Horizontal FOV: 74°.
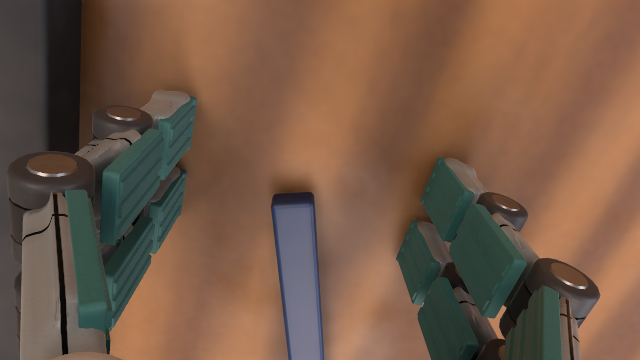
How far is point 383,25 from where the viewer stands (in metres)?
0.136

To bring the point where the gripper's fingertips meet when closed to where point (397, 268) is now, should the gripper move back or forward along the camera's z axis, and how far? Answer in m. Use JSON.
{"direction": "forward", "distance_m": 0.031}

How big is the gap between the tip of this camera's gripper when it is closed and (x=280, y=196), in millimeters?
14

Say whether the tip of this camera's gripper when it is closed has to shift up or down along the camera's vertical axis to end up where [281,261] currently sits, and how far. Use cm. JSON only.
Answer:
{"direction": "down", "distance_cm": 2.3}

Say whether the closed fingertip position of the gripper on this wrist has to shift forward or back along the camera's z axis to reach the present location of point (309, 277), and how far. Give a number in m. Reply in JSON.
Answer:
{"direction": "forward", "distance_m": 0.020}

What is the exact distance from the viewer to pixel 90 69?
0.140 m

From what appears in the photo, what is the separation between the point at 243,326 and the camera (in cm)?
19.2

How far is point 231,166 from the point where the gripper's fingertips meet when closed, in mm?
32

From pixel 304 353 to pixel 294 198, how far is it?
0.247 ft

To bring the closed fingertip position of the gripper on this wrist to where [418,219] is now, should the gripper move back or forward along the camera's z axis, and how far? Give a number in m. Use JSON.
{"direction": "forward", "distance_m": 0.021}

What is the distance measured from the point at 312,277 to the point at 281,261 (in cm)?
1.4

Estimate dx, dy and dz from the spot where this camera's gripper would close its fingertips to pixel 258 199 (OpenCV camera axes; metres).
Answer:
(-0.019, -0.001, 0.015)

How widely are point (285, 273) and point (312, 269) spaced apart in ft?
0.035

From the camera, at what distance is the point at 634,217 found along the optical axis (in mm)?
171

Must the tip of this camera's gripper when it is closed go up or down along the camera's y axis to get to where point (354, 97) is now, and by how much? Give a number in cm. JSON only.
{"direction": "up", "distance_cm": 3.6}

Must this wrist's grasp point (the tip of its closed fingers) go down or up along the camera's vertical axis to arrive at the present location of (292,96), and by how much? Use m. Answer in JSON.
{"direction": "up", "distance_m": 0.037}

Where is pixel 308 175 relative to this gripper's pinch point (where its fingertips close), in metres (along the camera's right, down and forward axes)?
(0.001, -0.010, 0.011)

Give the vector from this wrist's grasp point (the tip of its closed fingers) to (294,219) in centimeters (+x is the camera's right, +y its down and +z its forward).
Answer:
(-0.4, 0.6, 0.8)

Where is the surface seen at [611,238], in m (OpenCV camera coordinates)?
(0.120, 0.024, 0.175)

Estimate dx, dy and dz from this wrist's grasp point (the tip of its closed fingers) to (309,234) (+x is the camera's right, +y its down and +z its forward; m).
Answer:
(0.001, 0.012, 0.011)
